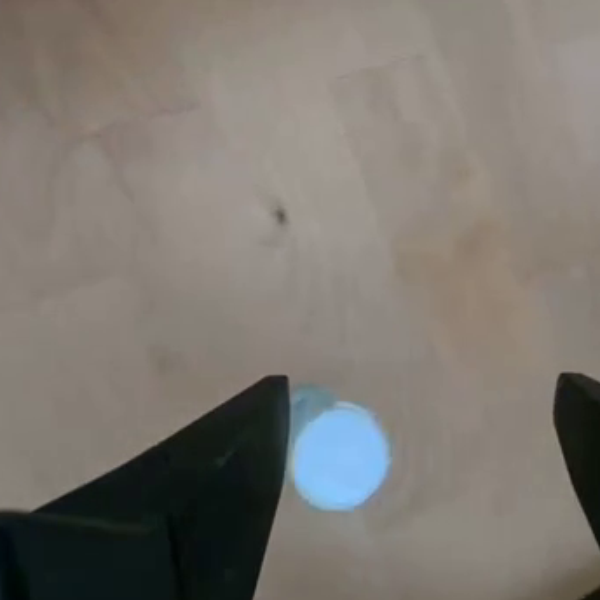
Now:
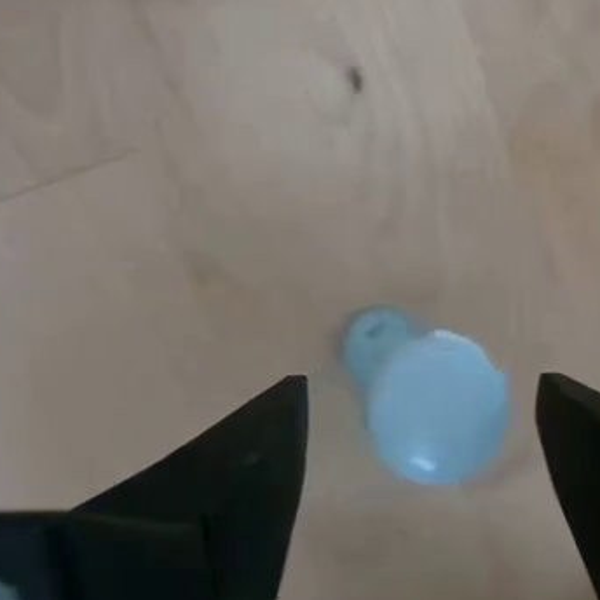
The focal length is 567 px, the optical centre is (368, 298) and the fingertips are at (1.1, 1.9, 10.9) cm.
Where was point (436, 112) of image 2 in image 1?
[343, 238]
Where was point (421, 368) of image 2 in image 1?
[326, 432]
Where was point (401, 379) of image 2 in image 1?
[311, 440]
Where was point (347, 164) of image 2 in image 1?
[276, 278]
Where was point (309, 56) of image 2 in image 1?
[246, 200]
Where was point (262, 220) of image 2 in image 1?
[211, 321]
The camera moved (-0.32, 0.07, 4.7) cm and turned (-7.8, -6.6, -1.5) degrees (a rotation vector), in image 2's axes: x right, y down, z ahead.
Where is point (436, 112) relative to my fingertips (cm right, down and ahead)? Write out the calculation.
In image 1: (343, 238)
Lens distortion: small
With the camera's turn undone = (343, 238) rotated by (7.8, 6.6, 1.5) degrees = (411, 158)
Disparity in y = 158 - 112 = 46 px
Pixels from centre = 158 - 298 = -140 px
Depth = (focal length * move down - pixels from centre * move ahead) / disparity = (567 * 0.07 - (-140) * 4.7) / 46 = (39.69 - (-658)) / 46 = 697.69 / 46 = 15.2 cm
Right of the camera = (x - centre x) * depth / focal length = (436 - 368) * 15.2 / 567 = 1.8 cm
Down from the camera = (y - centre y) * depth / focal length = (112 - 298) * 15.2 / 567 = -5.0 cm
From the fingertips = (right, down, depth) - fingertips = (1.8, -5.0, 15.2) - (1.1, 1.9, 10.9) = (0.7, -6.9, 4.3) cm
Between the fingers? no
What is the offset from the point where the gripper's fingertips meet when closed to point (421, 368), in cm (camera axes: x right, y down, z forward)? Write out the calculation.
In image 1: (326, 432)
Lens distortion: small
With the camera's turn undone = (326, 432) rotated by (7.8, 6.6, 1.5) degrees = (389, 352)
Disparity in x = 389 - 421 = -32 px
Pixels from centre = 389 - 368 = 21 px
Depth = (focal length * move right - pixels from centre * move ahead) / disparity = (567 * (-0.32) - 21 * 4.7) / (-32) = (-181.44 - 98.7) / (-32) = -280.14 / (-32) = 8.8 cm
Right of the camera = (x - centre x) * depth / focal length = (421 - 368) * 8.8 / 567 = 0.8 cm
Down from the camera = (y - centre y) * depth / focal length = (368 - 298) * 8.8 / 567 = 1.1 cm
From the fingertips = (right, down, depth) - fingertips = (0.8, 1.1, 8.8) - (1.1, 1.9, 10.9) = (-0.3, -0.8, -2.1) cm
Between the fingers? maybe
